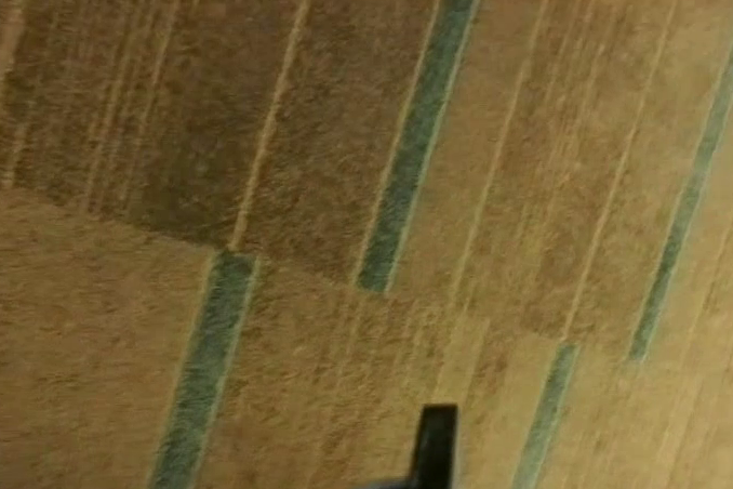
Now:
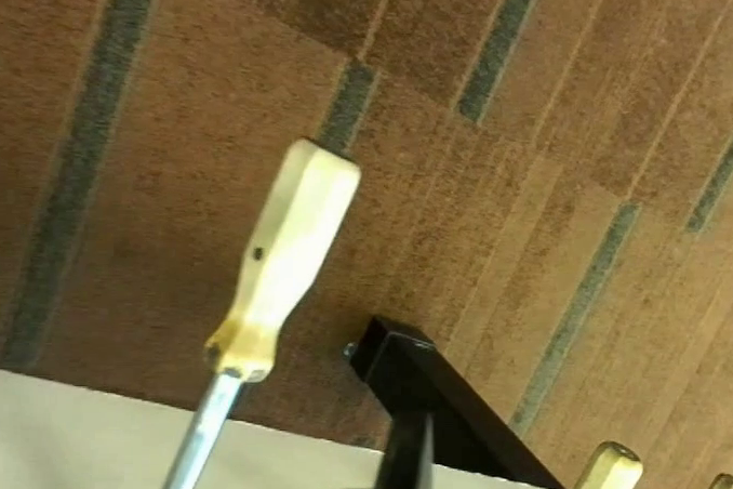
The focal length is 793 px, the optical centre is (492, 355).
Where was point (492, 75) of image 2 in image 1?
[394, 236]
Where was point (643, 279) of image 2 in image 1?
[594, 420]
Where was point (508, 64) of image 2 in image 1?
[410, 221]
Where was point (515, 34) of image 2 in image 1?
[413, 186]
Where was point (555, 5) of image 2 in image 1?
[453, 148]
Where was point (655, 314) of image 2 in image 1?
[611, 453]
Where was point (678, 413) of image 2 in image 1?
out of view
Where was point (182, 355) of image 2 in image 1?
out of view
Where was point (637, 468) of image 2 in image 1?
out of view
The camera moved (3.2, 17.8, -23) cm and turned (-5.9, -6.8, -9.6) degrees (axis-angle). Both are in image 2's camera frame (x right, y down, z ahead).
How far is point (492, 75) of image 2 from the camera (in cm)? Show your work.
In image 1: (394, 236)
Lens distortion: small
Corrected for the turn = (394, 236) rotated by (5.9, 6.8, 9.6) degrees = (516, 145)
Shift in y = 145 − 75 = 70 px
Pixels from centre = 145 − 355 = -210 px
Depth = (focal length × move down − pixels from centre × move ahead) ÷ shift = (793 × 17.8 − (-210) × (-23)) ÷ 70 = (14115.4 − 4830) ÷ 70 = 9285.4 ÷ 70 = 132.6 cm
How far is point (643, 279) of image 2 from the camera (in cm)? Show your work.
In image 1: (594, 420)
Lens distortion: small
Corrected for the turn = (594, 420) rotated by (5.9, 6.8, 9.6) degrees = (685, 363)
Shift in y = 363 − 279 = 84 px
Pixels from centre = 363 − 355 = 8 px
Depth = (focal length × move down − pixels from centre × move ahead) ÷ shift = (793 × 17.8 − 8 × (-23)) ÷ 84 = (14115.4 − (-184)) ÷ 84 = 14299.4 ÷ 84 = 170.2 cm
